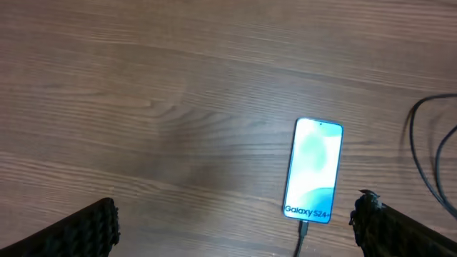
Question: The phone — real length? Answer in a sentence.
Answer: That's around 6 in.

